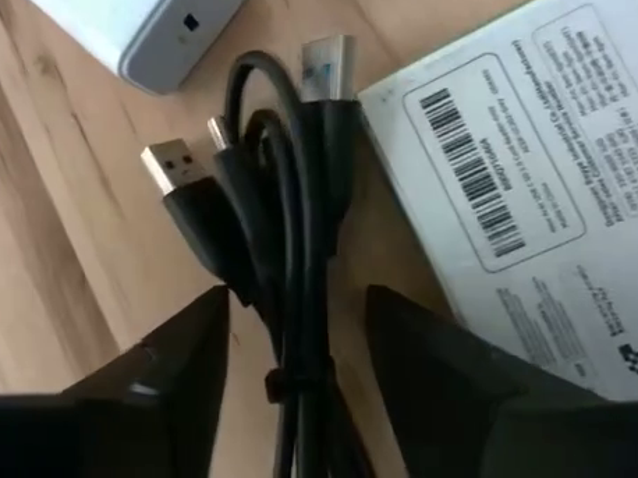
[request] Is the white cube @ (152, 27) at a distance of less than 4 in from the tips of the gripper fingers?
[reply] yes
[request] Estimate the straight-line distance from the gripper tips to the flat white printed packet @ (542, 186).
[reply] 5.6 cm in a straight line.
